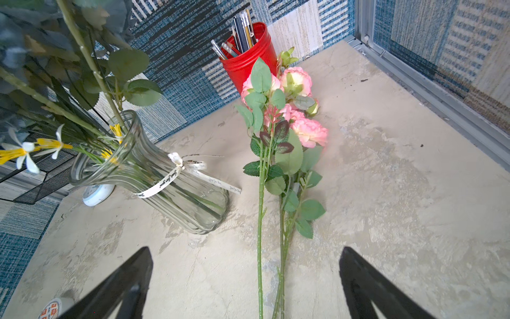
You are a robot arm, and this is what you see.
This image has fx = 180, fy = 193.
Question for the scene: gripper goes 1.9 inches ahead in its facing direction — is the flower stem seen at (68, 16) still beyond it? -> Yes
Is the flower stem seen at (68, 16) left or right of the gripper, and by how much? -> Left: 6.0 inches
Check whether the vase seen at (192, 201) lies right of the TCP. -> No
